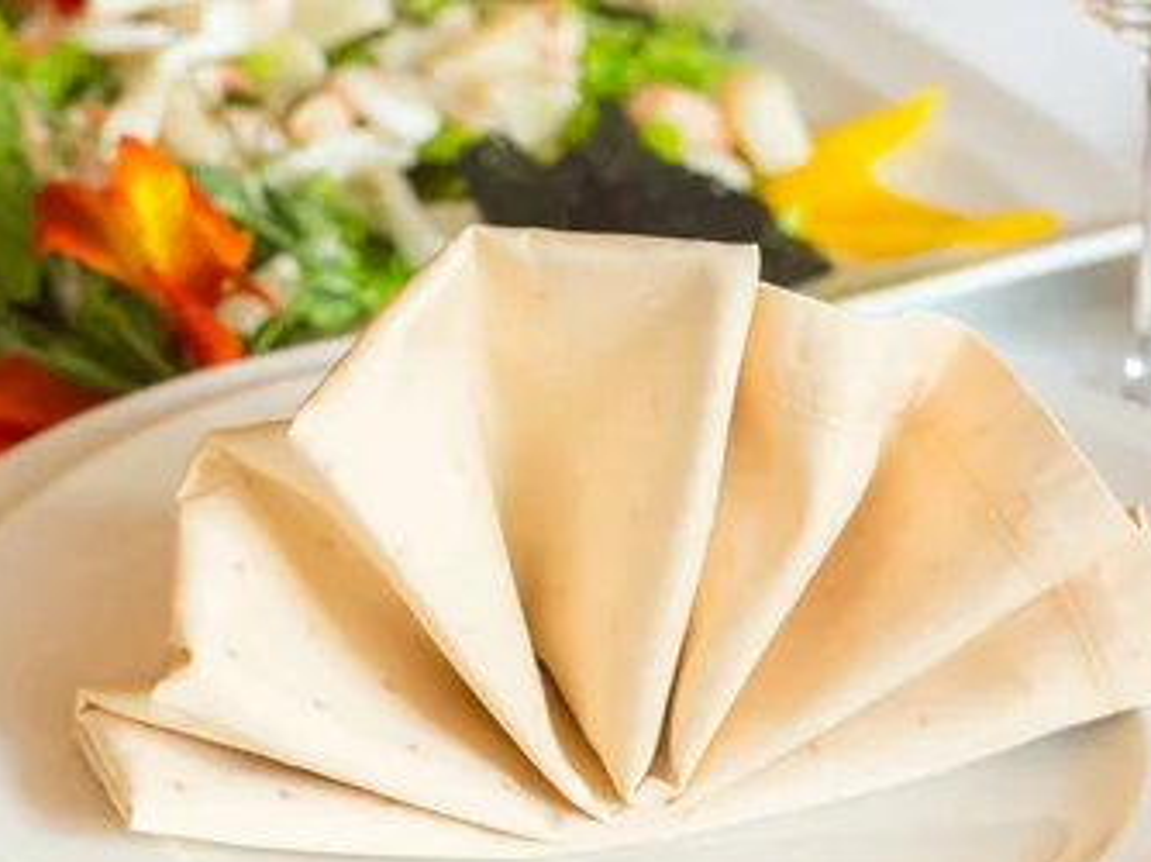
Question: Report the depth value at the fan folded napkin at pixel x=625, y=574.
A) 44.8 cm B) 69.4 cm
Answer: B

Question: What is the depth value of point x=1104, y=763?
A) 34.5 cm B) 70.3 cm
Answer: B

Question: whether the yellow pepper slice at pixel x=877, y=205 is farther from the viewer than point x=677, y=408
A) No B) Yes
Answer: B

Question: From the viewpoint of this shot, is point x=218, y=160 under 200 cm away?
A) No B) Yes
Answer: B

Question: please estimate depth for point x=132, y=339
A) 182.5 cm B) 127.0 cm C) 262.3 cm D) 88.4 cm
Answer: D

